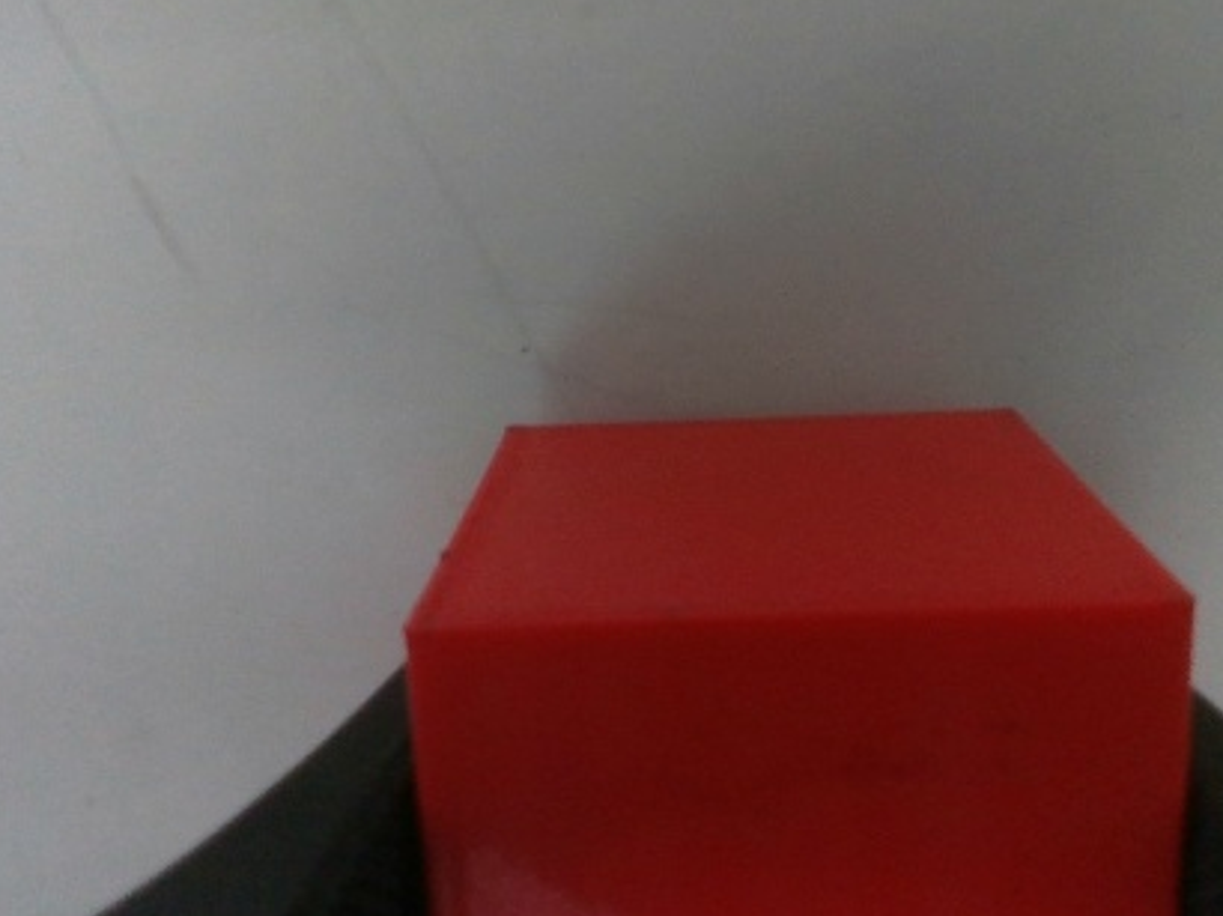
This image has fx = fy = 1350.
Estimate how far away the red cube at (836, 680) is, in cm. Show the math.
Physical span ≈ 5.4 cm
Edge pixels: (410, 680), (1188, 680)
Apparent span = 1188 - 410 = 778 px
Depth = focal length × physical span / apparent span = 1350 × 5.4 / 778 = 9.4 cm
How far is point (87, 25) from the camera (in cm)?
13.0
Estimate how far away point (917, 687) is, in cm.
9.3
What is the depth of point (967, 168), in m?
0.138
